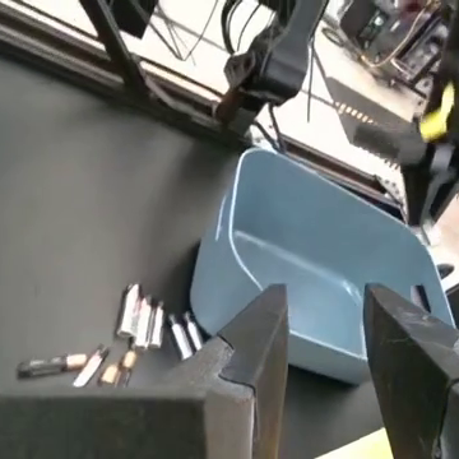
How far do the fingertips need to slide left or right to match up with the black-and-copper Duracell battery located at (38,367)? left 0.188 metres
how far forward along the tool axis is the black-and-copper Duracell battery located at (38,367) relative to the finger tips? 0.148 metres
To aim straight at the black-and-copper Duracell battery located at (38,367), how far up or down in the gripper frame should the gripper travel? down 0.141 metres
